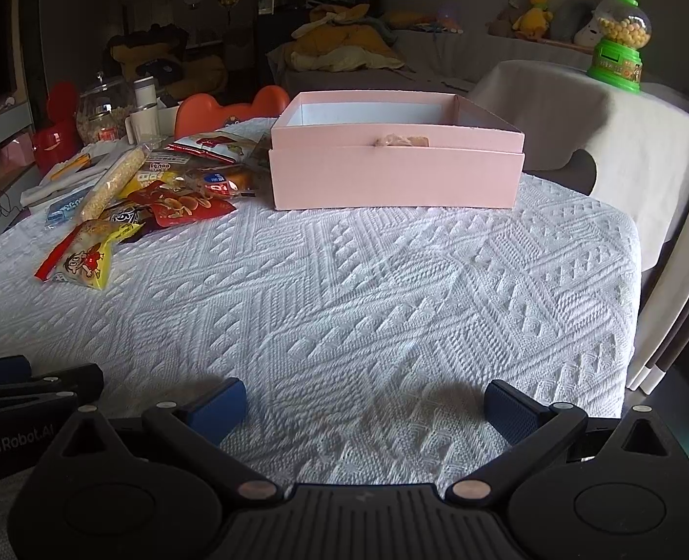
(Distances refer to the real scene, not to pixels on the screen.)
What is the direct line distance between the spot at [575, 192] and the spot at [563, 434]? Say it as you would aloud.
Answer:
Thirty-five centimetres.
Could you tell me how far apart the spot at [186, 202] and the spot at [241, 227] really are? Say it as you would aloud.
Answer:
Five centimetres.
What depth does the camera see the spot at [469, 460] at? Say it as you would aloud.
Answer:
Twelve centimetres.
